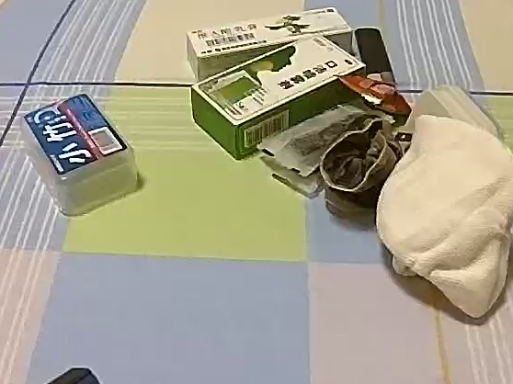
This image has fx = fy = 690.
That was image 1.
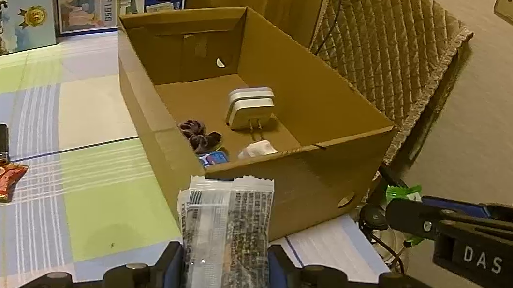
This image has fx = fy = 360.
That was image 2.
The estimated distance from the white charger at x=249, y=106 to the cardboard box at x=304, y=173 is 7.2 in.
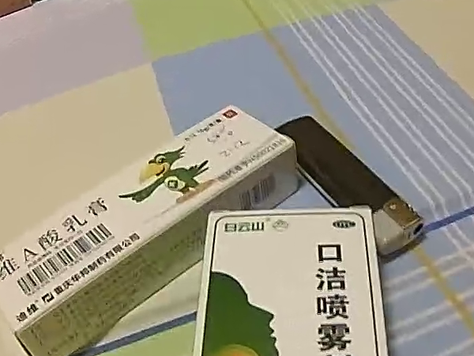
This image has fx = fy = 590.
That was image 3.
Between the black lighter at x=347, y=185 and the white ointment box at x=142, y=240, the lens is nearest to the white ointment box.
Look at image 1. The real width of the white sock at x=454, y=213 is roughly 3.0 in.
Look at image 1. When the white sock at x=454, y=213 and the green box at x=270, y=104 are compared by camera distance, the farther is the green box.
